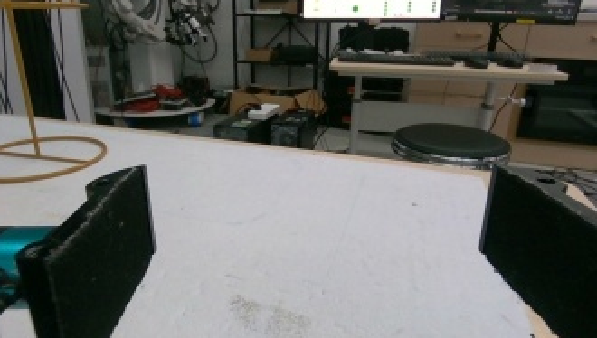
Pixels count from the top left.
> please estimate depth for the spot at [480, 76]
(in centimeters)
135.7
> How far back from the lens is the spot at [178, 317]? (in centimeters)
22.9
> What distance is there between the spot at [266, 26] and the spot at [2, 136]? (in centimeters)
303.8
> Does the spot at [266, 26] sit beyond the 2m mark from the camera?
yes
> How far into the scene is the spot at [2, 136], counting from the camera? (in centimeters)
54.8
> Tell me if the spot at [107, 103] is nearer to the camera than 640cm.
yes
